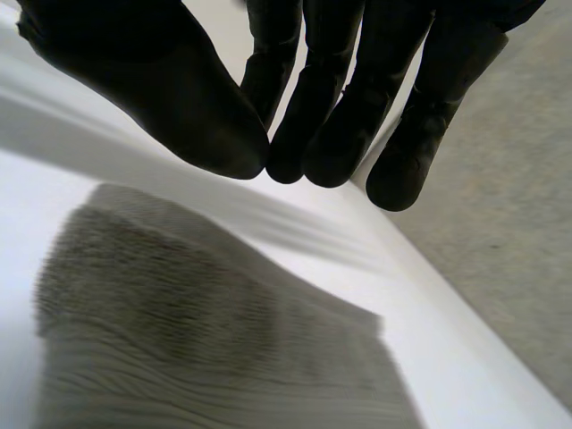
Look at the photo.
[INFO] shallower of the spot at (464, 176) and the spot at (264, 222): The spot at (264, 222).
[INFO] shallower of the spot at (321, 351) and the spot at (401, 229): The spot at (321, 351).
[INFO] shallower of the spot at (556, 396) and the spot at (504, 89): The spot at (556, 396).
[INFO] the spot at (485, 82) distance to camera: 27 inches.
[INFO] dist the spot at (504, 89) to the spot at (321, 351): 26 inches.
